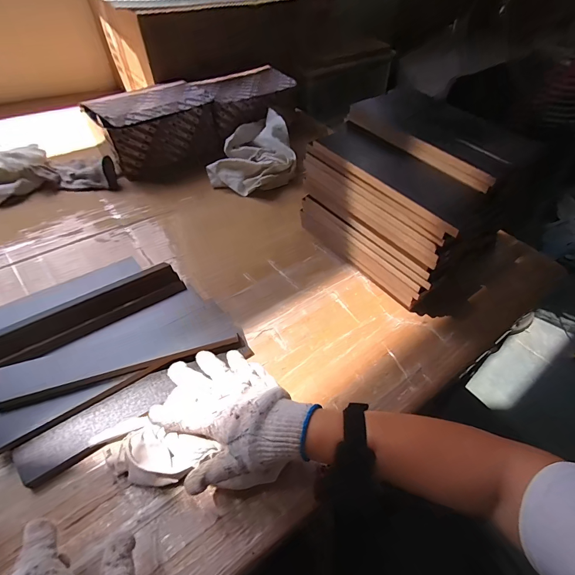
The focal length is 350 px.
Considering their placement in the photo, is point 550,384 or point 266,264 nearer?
point 266,264

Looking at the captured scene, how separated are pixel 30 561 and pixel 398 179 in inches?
26.31

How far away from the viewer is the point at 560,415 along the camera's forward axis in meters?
1.156

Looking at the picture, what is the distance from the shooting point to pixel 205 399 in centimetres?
37.1

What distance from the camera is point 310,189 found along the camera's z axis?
0.657 meters

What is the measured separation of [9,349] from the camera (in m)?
0.493

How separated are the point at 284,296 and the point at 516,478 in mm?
411

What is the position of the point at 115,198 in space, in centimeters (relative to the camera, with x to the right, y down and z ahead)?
(-34.7, -17.5, 79.0)

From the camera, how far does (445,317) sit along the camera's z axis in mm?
549

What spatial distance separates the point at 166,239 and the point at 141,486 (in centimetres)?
44.0

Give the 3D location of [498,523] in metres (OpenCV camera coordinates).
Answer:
(0.180, 0.201, 0.259)

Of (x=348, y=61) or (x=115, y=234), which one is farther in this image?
(x=348, y=61)

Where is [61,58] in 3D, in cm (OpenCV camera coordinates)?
(-79.7, -80.6, 146.4)

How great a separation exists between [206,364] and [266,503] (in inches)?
6.74

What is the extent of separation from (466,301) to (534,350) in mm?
1306

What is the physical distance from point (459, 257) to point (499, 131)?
1102mm

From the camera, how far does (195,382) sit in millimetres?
388

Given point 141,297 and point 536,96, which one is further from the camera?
point 536,96

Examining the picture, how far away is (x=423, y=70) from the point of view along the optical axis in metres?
1.599

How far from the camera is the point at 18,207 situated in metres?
0.776

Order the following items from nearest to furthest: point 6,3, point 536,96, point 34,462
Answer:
1. point 34,462
2. point 536,96
3. point 6,3

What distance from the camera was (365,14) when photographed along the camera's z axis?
1.674 metres

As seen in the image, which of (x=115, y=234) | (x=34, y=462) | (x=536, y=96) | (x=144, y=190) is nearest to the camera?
(x=34, y=462)
